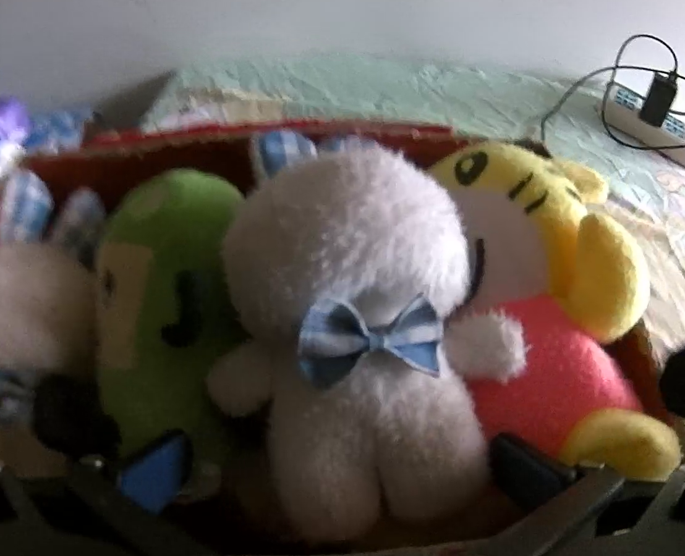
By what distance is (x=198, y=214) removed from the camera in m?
0.16

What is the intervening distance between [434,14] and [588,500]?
628 millimetres

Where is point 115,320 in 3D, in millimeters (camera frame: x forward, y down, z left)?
(151, 14, 82)

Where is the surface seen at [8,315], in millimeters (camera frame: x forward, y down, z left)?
(141, 11, 127)

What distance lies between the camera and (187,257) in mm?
151

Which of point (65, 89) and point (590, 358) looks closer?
point (590, 358)

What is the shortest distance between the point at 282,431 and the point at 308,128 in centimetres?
14.7

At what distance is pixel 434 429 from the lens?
12.3cm

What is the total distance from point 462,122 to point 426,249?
41.8cm

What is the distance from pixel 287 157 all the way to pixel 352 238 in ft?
0.27

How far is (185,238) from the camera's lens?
0.499ft

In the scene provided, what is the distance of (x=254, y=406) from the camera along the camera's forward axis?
13.2 centimetres

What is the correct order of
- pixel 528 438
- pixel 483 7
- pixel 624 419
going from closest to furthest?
pixel 624 419 → pixel 528 438 → pixel 483 7

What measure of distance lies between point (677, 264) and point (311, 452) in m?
0.42

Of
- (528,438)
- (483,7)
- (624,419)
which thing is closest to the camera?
(624,419)

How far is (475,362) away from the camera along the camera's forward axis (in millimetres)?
142

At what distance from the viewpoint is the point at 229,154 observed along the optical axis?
22.0cm

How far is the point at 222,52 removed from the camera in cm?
57.5

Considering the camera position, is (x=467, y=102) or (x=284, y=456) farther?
(x=467, y=102)

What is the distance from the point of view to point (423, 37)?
57.3cm

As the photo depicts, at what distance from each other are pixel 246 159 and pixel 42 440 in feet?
0.52

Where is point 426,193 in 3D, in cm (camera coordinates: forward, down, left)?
(13.2, -2.5, -2.5)

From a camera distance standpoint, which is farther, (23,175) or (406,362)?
(23,175)
